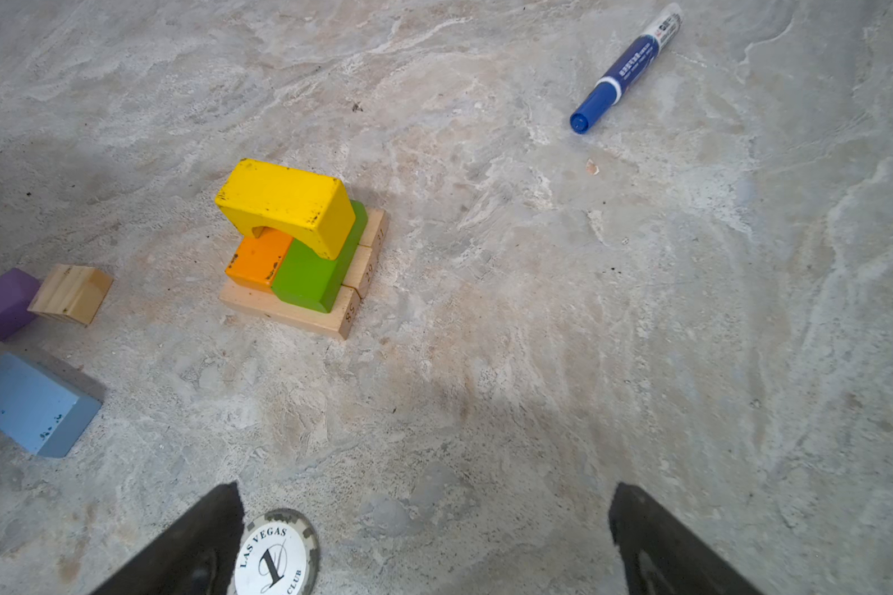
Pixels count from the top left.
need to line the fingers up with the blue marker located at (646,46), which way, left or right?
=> right
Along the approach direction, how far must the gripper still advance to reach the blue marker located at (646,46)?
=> 24.2cm
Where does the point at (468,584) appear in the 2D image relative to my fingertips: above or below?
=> below
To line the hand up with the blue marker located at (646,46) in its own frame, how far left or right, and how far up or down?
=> 16.0cm to the right; 11.2cm up
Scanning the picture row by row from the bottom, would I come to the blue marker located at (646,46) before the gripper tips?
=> no
